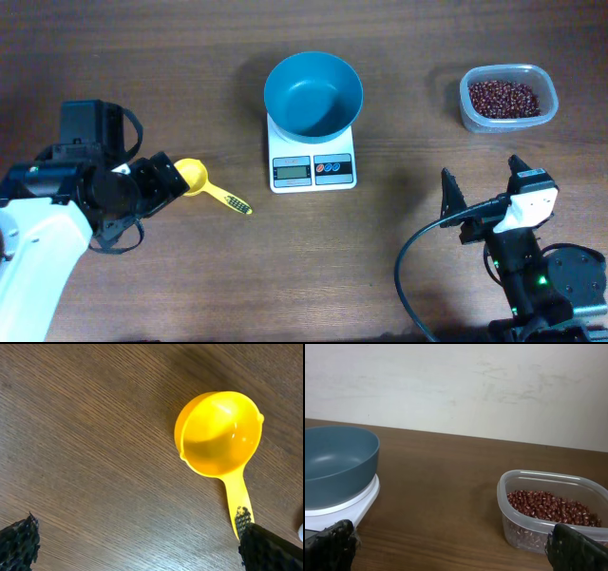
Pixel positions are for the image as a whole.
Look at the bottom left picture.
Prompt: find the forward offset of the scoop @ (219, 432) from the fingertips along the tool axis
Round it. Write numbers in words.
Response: Eleven centimetres.

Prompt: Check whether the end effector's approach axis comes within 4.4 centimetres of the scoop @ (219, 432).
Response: No.

